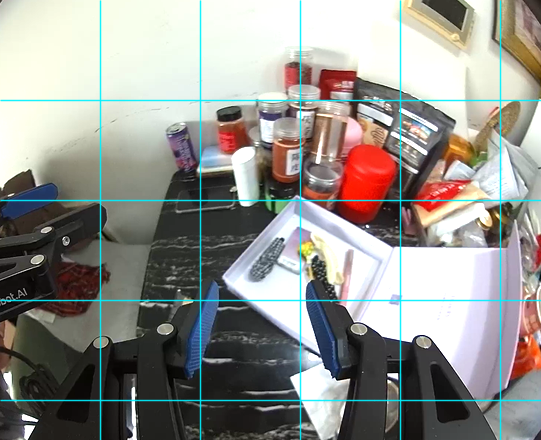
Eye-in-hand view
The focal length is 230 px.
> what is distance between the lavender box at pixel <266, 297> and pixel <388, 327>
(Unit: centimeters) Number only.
21.0
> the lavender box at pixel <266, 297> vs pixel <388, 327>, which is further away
lavender box at pixel <266, 297>
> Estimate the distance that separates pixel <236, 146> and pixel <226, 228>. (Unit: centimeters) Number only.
19.3
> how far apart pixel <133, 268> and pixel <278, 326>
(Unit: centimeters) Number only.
63.9
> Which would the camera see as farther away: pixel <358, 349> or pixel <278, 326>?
pixel <278, 326>
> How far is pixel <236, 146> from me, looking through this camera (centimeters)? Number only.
50.8
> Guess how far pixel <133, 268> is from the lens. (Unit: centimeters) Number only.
71.8
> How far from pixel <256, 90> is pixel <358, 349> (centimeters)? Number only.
52.8
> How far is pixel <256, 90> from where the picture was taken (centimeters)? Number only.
46.2
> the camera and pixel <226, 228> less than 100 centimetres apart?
Yep.
